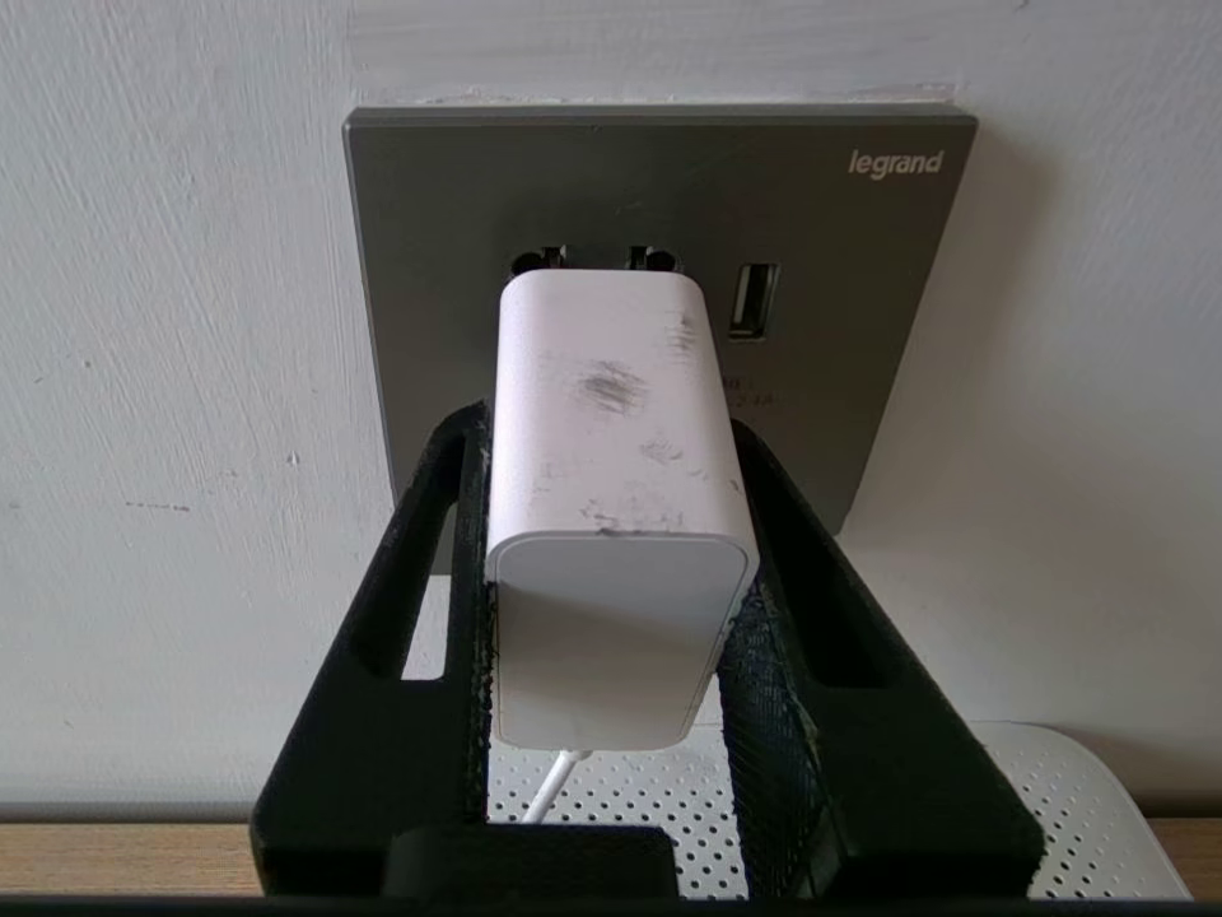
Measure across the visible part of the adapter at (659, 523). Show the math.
Physical span ≈ 3.0 cm
Edge pixels: (488, 523), (752, 523)
Span in pixels = 752 − 488 = 264 px
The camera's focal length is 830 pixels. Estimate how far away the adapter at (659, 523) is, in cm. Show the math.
Distance = focal length × physical span ÷ span in pixels = 830 × 3.0 ÷ 264 = 9.4 cm
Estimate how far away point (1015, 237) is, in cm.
13.7
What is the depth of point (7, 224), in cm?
14.2
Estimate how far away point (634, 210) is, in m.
0.13
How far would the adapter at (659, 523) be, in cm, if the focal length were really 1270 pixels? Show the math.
Distance = focal length × physical span ÷ span in pixels = 1270 × 3.0 ÷ 264 = 14.4 cm
